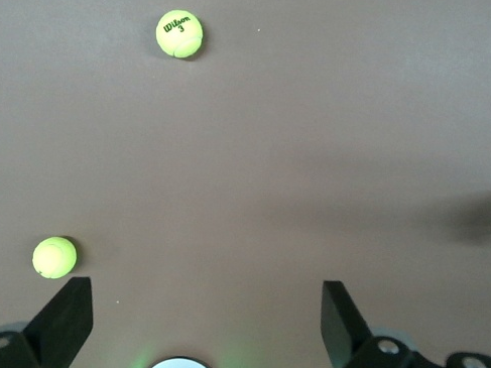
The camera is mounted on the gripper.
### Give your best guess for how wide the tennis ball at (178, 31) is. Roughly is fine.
Approximately 0.07 meters.

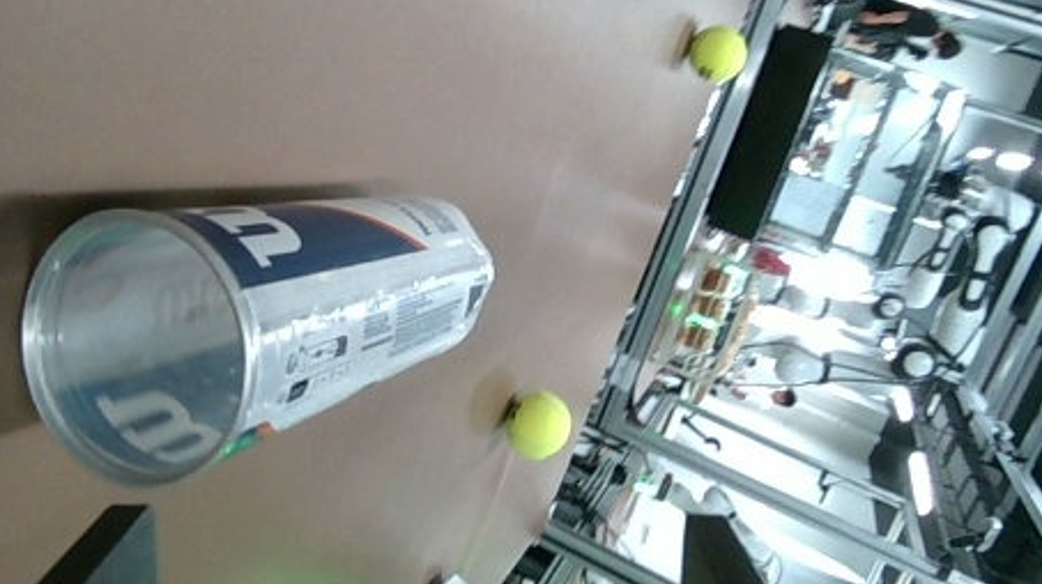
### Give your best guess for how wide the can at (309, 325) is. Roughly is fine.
Approximately 0.07 meters.

